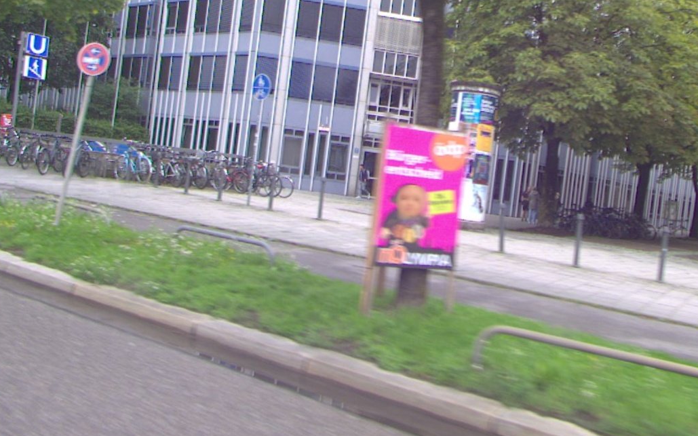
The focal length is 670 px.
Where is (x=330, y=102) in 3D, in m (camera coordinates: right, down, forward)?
(-0.91, -5.85, 35.23)

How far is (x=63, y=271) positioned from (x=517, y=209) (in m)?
30.9

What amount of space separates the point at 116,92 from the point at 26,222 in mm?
33254

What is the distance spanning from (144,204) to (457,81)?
9394 mm

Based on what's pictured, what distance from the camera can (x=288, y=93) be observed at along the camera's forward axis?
115 feet

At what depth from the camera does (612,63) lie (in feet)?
59.6

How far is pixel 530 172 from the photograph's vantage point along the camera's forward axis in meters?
36.5

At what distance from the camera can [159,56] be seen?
41.2 m

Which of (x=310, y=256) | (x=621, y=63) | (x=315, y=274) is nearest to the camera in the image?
(x=315, y=274)

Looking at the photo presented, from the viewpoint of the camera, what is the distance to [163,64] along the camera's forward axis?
40.9 metres

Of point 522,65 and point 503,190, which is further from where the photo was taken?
point 503,190

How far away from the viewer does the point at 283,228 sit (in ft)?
42.4

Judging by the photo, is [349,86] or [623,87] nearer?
[623,87]

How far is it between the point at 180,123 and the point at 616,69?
26.5 meters

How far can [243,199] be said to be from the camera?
772 inches

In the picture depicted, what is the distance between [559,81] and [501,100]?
1764mm

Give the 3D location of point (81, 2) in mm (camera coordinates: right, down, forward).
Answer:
(-4887, -3848, 12882)

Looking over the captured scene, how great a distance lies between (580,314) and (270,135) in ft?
94.5

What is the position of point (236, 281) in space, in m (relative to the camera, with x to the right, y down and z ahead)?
(-1.17, 0.64, 7.33)

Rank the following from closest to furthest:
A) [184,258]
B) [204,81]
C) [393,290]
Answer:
[393,290] → [184,258] → [204,81]

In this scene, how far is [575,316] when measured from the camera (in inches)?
298

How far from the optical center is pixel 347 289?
7350mm

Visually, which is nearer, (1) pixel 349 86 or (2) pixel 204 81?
(2) pixel 204 81
